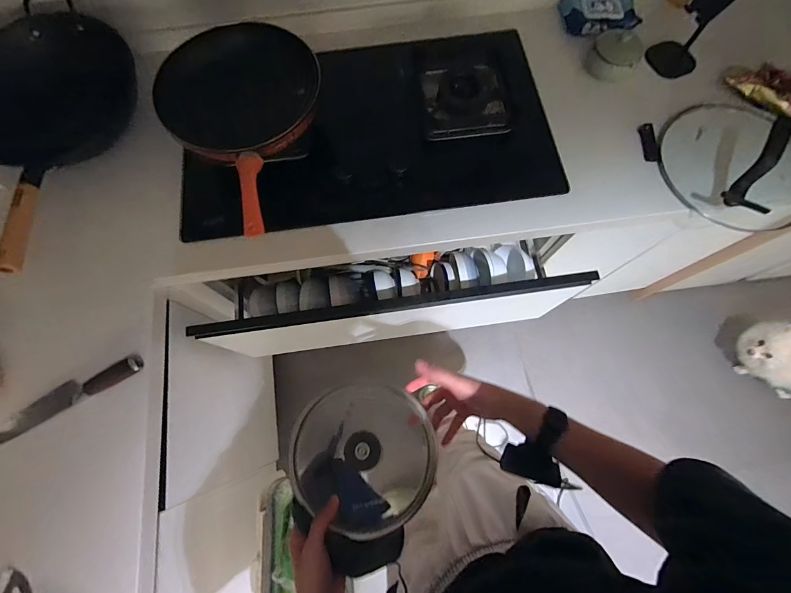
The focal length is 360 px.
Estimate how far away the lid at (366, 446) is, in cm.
46.6
